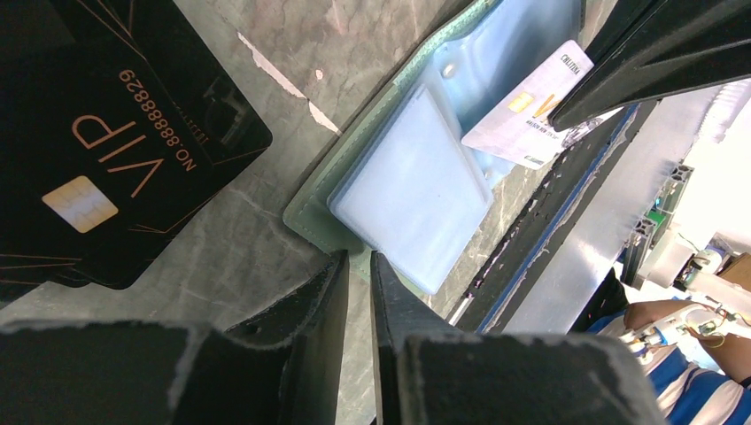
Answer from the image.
1. Would a rightward swipe starting at the black VIP card seen at (115, 150), as seen by the camera, head toward the silver-white credit card seen at (522, 119)?
yes
2. To move the silver-white credit card seen at (522, 119) closer to the middle of the picture, which way would it have to go, left or right?
left
3. Suppose the black VIP card seen at (115, 150) and the silver-white credit card seen at (522, 119) were shifted, keeping their distances from the camera, so it looked straight through both. Which would be at the back, the black VIP card seen at (115, 150) or the silver-white credit card seen at (522, 119)?
the silver-white credit card
4. Assuming identical actual sizes, which would cover fewer pixels: the black VIP card seen at (115, 150) or the silver-white credit card seen at (522, 119)?
the silver-white credit card
